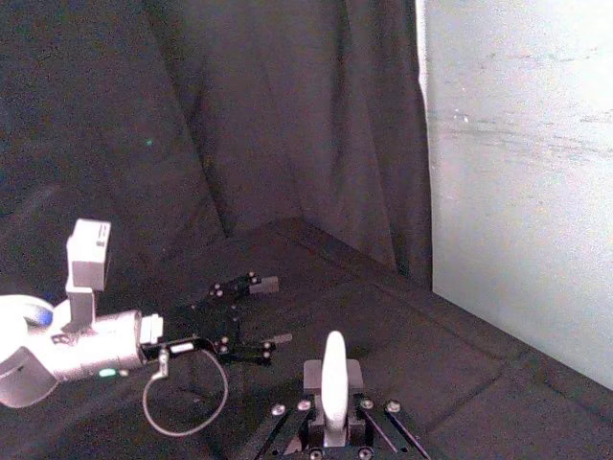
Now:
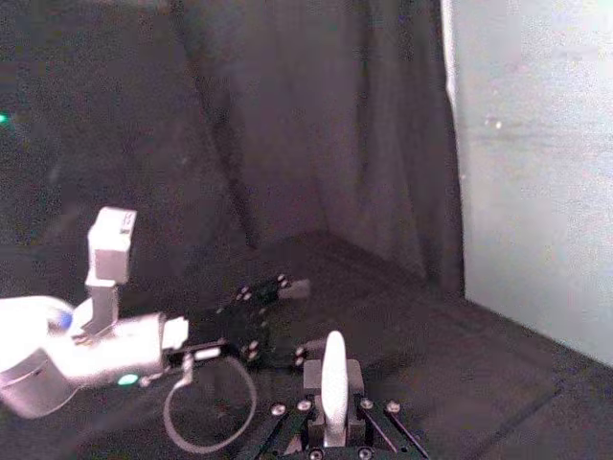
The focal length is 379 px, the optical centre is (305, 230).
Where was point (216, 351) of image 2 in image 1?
[190, 345]
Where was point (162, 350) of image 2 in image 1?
[139, 345]
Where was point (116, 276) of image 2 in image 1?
[93, 284]
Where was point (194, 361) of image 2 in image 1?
[170, 355]
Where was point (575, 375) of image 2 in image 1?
[514, 361]
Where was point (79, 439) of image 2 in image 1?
[61, 425]
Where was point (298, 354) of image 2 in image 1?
[266, 347]
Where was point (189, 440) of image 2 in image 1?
[167, 426]
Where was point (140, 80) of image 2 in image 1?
[112, 69]
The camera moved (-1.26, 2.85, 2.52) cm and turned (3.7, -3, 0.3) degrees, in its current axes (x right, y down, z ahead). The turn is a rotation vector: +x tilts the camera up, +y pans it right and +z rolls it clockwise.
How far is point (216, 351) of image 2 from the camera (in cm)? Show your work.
In image 1: (190, 345)
Lens distortion: small
With the camera's turn undone = (190, 345) rotated by (-3.7, 3, -0.3) degrees = (210, 371)
Disparity in y = 371 − 351 = 20 px
Pixels from centre = 371 − 230 = 141 px
Depth = (focal length × move down − pixels from centre × move ahead) ÷ disparity = (379 × 2.85 − 141 × 2.52) ÷ 20 = (1080.15 − 355.32) ÷ 20 = 724.83 ÷ 20 = 36.2 cm
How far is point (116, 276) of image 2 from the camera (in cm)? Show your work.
In image 1: (93, 284)
Lens distortion: small
With the camera's turn undone = (93, 284) rotated by (-3.7, 3, -0.3) degrees = (116, 308)
Disparity in y = 308 − 276 = 32 px
Pixels from centre = 308 − 230 = 78 px
Depth = (focal length × move down − pixels from centre × move ahead) ÷ disparity = (379 × 2.85 − 78 × 2.52) ÷ 32 = (1080.15 − 196.56) ÷ 32 = 883.59 ÷ 32 = 27.6 cm
